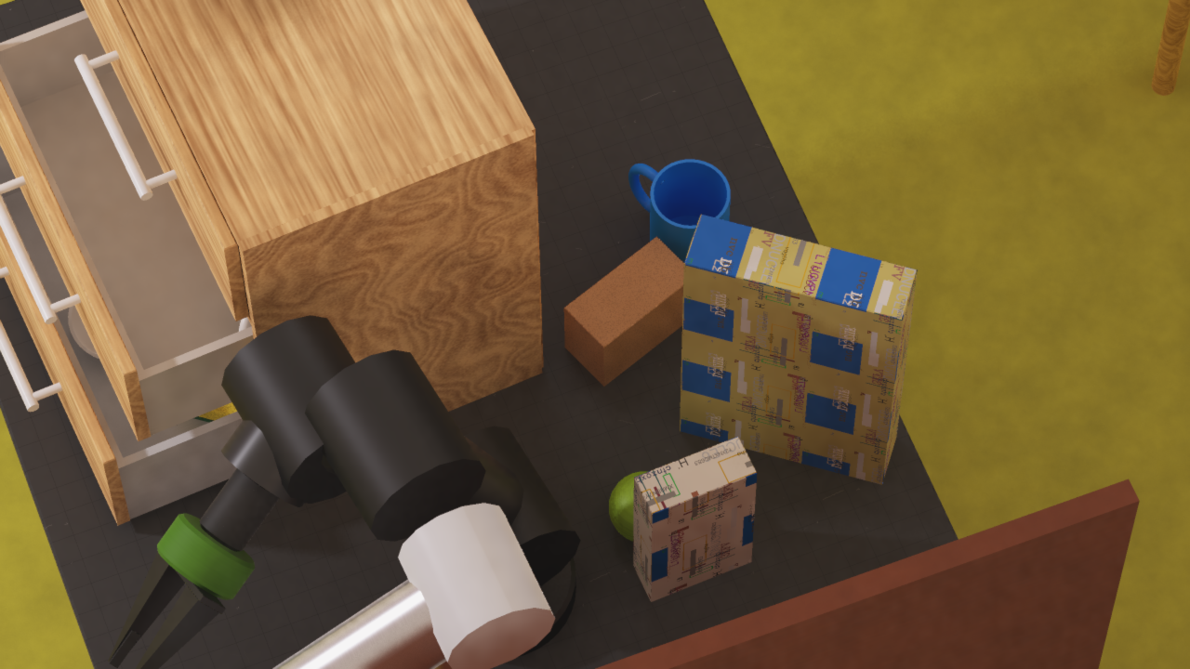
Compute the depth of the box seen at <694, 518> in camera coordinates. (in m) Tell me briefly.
Somewhere near 3.66 m.
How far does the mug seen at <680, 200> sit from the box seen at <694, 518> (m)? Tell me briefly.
~0.39 m
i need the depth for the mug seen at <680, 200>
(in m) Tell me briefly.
Maybe 3.93 m.
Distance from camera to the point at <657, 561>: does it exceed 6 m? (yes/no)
no
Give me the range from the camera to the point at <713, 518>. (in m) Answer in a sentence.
It's about 3.68 m away.
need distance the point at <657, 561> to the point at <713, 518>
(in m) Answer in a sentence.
I get 0.07 m.
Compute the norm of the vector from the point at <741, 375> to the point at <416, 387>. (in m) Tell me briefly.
Around 0.41 m.
